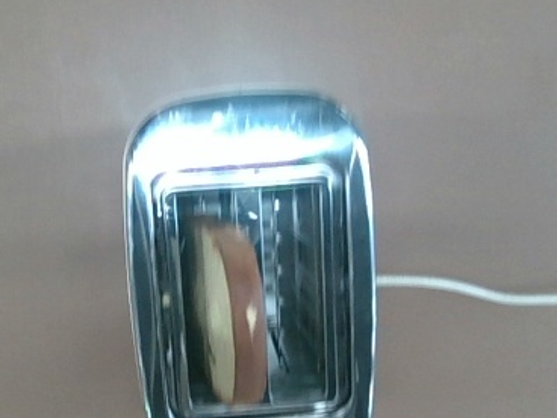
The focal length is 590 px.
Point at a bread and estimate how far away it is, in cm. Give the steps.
Pixel: (227, 290)
Opposite edges: (221, 222), (238, 403)
Size in the image = sqrt((238 - 221)**2 + (403 - 222)**2) = 182 px
Actual size ~ 10.6 cm
Distance from the camera = focal length * actual size / size in the image = 590 * 10.6 / 182 = 34.4 cm
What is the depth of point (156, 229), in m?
0.362
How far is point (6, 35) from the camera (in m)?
0.515
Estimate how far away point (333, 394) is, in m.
0.384
